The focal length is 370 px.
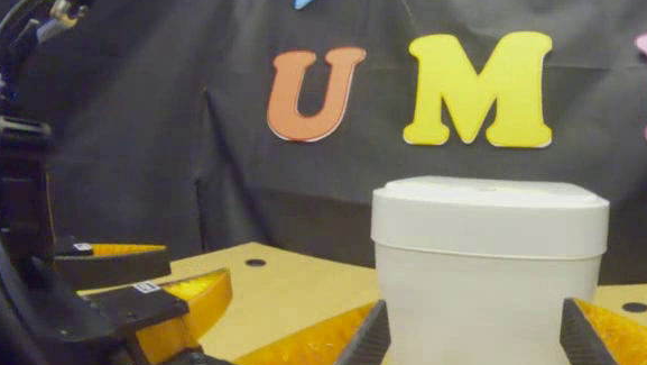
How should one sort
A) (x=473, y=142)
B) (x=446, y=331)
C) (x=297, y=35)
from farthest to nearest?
(x=297, y=35) > (x=473, y=142) > (x=446, y=331)

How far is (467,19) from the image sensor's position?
0.733m

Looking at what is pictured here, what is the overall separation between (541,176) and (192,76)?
1.097 metres

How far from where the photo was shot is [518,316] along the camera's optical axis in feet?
0.757

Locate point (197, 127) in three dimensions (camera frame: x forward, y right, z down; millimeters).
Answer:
(1150, -442, -186)

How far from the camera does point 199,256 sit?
914 millimetres

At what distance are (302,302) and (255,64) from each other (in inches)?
31.87

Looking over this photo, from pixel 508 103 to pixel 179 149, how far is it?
3.245ft

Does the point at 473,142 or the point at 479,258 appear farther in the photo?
the point at 473,142

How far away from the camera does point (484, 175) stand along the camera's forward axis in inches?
28.83

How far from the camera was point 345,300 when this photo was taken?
0.681 metres

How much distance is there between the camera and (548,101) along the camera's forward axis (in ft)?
2.078

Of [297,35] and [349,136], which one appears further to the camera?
[297,35]

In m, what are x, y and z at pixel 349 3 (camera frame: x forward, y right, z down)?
(0.937, 0.030, -0.576)

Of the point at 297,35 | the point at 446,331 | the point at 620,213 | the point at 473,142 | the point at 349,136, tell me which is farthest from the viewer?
the point at 297,35

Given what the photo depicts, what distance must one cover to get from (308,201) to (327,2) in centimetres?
65.8

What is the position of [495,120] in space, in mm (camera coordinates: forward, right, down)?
(707, 369, -154)

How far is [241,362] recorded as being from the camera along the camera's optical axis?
107 mm

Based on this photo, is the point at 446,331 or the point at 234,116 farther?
the point at 234,116

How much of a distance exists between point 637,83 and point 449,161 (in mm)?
476

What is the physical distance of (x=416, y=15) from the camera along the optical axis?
816 mm

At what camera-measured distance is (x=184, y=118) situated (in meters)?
1.115

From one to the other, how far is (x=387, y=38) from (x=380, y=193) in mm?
740
